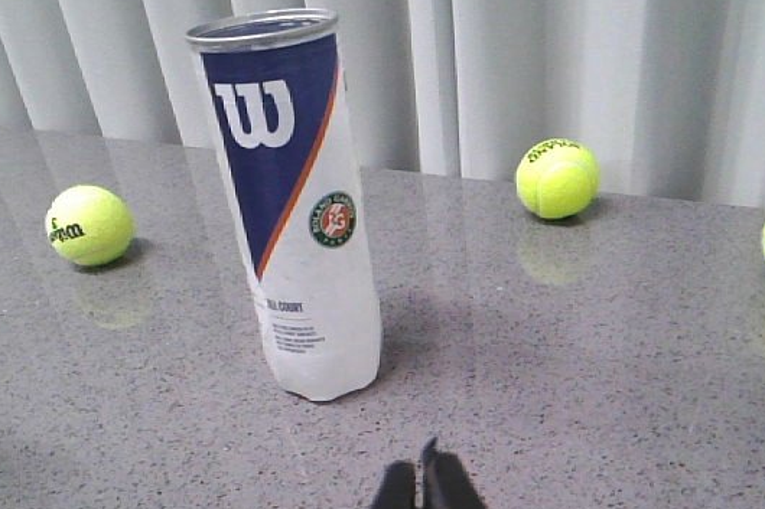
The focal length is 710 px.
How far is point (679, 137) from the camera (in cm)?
62.8
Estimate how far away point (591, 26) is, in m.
0.608
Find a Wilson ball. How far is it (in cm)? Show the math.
Location: (90, 224)
Opposite edges: (72, 259), (106, 191)
Apparent size = sqrt((106 - 72)^2 + (259 - 191)^2) = 76 px
True size: about 6.3 cm
Distance = focal length * true size / apparent size = 710 * 6.3 / 76 = 58.9 cm
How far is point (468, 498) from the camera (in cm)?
9.7
